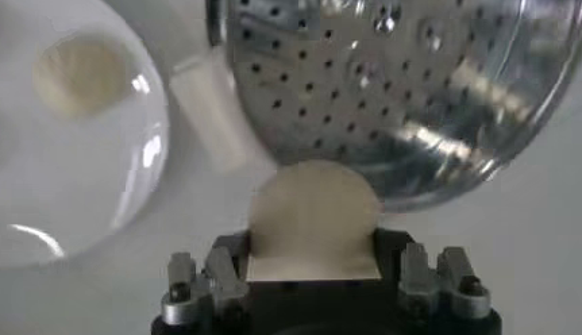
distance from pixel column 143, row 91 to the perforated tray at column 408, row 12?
I'd say 10.9 inches.
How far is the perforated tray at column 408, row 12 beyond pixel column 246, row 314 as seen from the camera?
Something like 8.7 inches.
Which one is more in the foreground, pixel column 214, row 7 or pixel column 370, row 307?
Pixel column 370, row 307 is nearer.
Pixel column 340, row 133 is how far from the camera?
I'd estimate 15.9 inches.
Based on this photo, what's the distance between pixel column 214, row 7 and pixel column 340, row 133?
About 6.3 inches apart.
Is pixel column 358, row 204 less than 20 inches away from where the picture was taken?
Yep
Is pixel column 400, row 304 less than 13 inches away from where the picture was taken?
Yep
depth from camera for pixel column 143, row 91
I'd estimate 18.4 inches.
